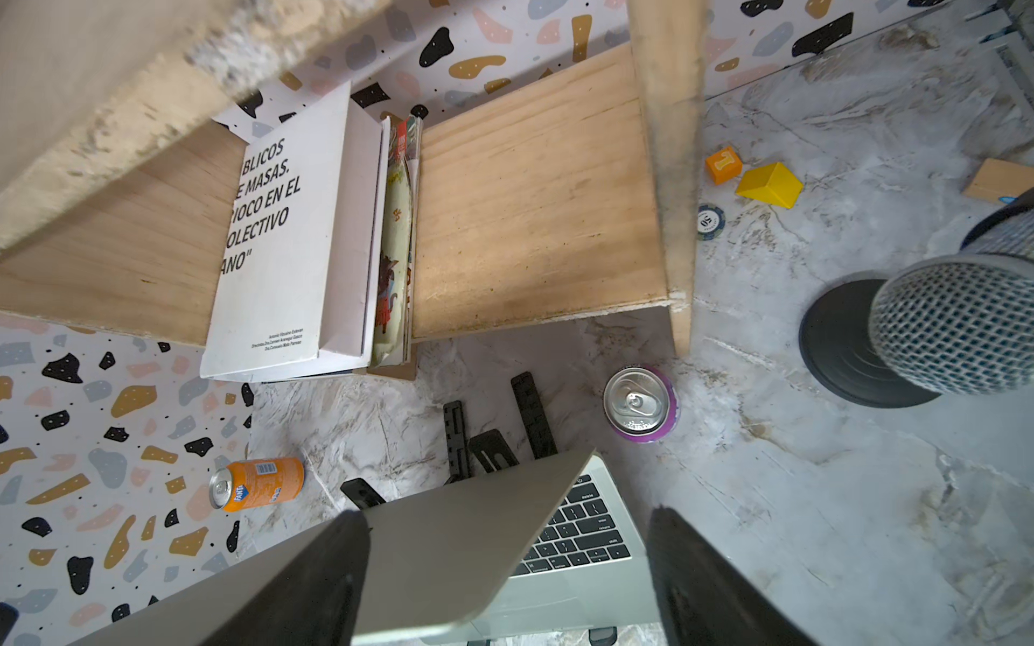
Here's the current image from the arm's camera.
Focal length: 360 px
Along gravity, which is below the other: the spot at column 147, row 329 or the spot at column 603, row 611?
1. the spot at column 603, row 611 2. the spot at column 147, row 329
1

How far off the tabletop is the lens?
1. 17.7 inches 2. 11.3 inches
1

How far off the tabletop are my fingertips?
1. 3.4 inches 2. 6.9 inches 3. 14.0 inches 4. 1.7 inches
3

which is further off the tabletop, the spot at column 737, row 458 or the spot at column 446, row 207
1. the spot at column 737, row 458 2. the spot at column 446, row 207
2

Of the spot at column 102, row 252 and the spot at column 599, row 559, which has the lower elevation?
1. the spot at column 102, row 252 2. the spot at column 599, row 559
2

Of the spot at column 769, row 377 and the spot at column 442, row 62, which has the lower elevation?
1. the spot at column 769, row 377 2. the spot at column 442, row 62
1

